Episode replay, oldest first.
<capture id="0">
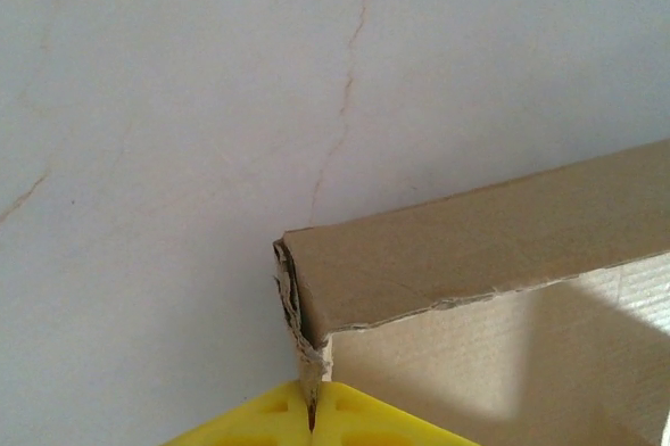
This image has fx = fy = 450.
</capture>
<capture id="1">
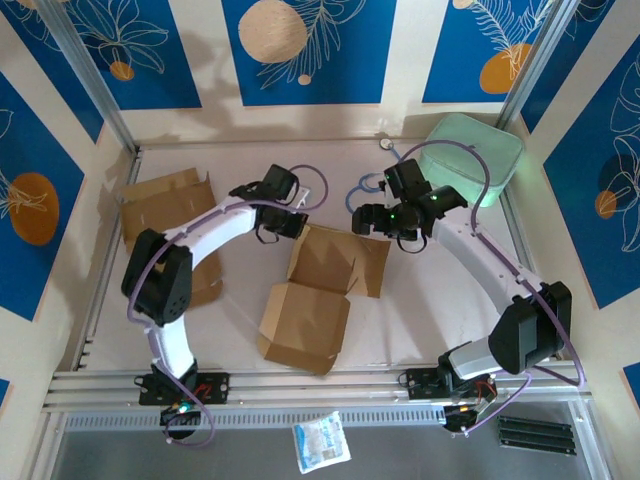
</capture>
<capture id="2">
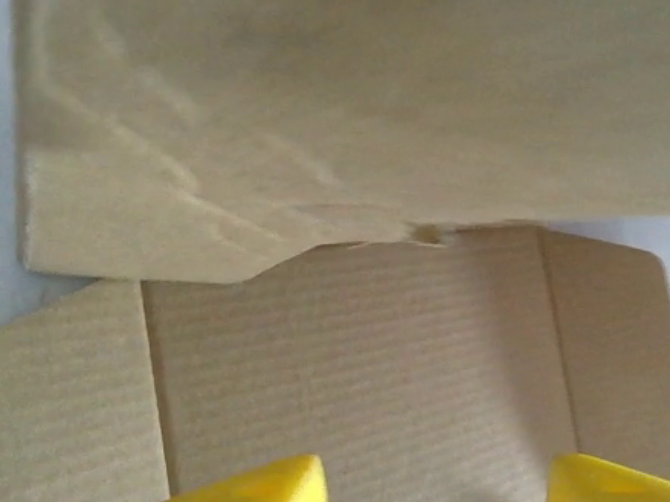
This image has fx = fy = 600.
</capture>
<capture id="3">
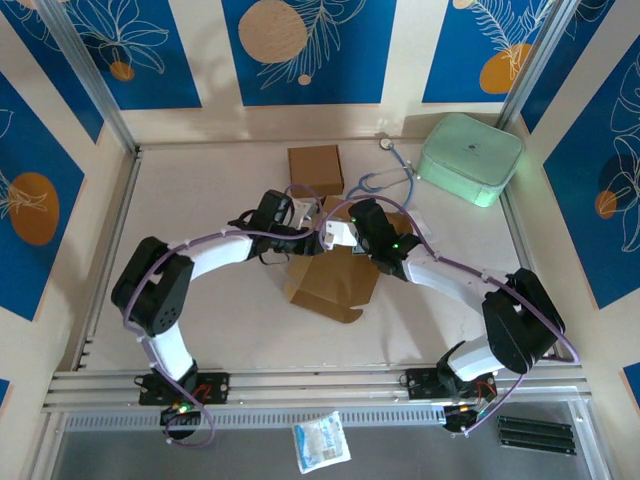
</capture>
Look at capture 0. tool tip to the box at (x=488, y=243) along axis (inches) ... 1.2
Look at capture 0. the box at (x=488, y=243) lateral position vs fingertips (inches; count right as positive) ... +1.7
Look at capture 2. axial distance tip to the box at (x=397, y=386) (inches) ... 3.2
